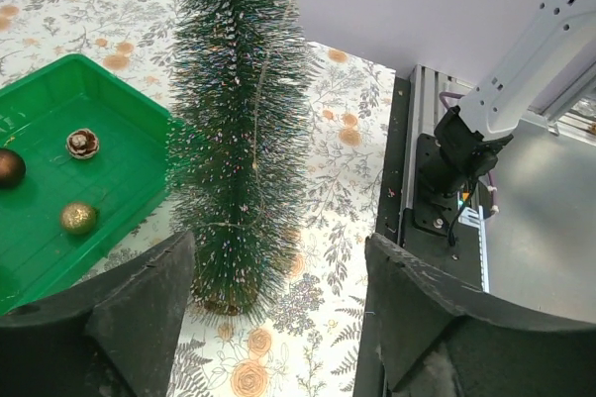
[request] If you read the photo like a line of Hebrew text, does the gold ball at pixel (79, 216) come before or after the middle?
[reply] After.
[request] If the wrist turned the camera toward the brown ball at pixel (0, 166), would it be turning left or right?
[reply] Left.
